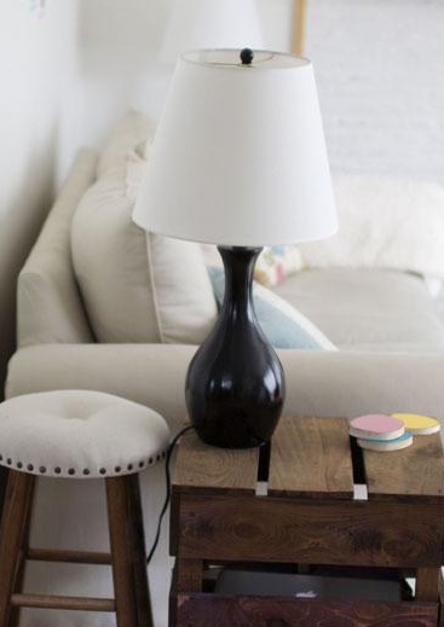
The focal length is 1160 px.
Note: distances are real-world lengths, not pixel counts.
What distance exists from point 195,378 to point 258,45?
2.82 metres

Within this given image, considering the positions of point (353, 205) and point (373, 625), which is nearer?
point (373, 625)

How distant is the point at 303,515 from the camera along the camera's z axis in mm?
1853

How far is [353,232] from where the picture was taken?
13.5 feet

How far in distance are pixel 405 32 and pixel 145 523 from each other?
307 cm

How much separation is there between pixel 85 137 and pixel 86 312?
2459 millimetres

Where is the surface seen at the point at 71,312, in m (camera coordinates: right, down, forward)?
(-0.32, 0.00, 2.45)

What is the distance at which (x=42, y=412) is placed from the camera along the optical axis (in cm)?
205

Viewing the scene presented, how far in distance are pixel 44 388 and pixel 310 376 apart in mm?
517

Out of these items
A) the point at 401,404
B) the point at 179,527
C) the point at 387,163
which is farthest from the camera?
the point at 387,163

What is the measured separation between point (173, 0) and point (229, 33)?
561 mm

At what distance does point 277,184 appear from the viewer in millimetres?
1861

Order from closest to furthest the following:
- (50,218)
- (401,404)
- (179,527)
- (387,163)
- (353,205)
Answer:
(179,527) → (401,404) → (50,218) → (353,205) → (387,163)

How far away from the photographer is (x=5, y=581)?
2011mm

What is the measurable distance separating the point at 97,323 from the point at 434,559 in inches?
37.4

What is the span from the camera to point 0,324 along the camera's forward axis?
2518 mm

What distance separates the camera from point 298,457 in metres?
1.99

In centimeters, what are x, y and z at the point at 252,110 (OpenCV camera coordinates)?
(5, -32, 185)

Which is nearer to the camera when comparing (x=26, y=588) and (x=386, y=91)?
(x=26, y=588)

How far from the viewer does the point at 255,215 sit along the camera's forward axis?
6.07 ft

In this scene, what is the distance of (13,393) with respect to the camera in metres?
2.25

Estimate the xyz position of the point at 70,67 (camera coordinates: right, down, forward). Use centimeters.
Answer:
(-57, -93, 443)

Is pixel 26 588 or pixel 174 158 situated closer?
pixel 174 158
